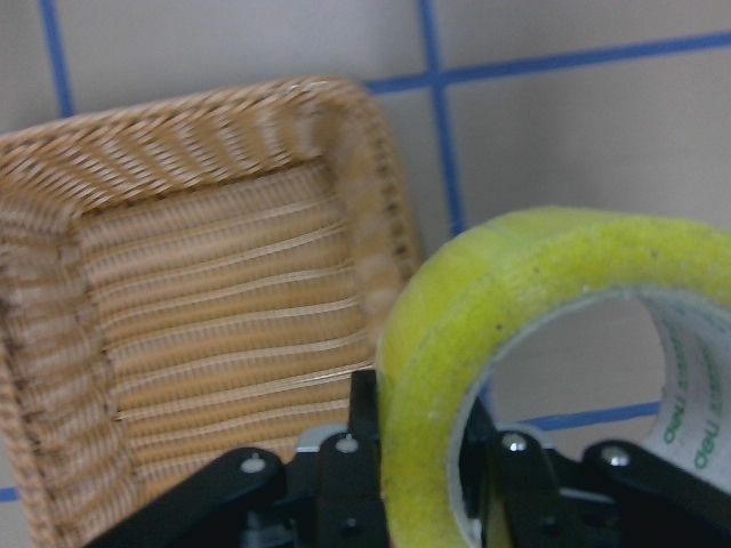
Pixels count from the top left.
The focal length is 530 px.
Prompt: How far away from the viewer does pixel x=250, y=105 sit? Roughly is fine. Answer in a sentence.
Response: The range from the camera to pixel x=250, y=105 is 0.28 m.

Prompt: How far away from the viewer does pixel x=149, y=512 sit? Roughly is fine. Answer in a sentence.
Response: The range from the camera to pixel x=149, y=512 is 0.09 m.

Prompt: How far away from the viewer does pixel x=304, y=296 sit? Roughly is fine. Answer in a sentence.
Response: The range from the camera to pixel x=304, y=296 is 0.35 m.

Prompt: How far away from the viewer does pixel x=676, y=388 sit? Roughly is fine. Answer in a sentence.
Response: The range from the camera to pixel x=676, y=388 is 0.18 m.

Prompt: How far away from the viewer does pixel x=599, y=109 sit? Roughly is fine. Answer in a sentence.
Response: The range from the camera to pixel x=599, y=109 is 0.35 m.

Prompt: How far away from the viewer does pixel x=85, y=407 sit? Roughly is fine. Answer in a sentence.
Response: The range from the camera to pixel x=85, y=407 is 0.34 m.

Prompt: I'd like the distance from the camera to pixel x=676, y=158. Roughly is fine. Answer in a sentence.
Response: The distance from the camera to pixel x=676, y=158 is 0.35 m.

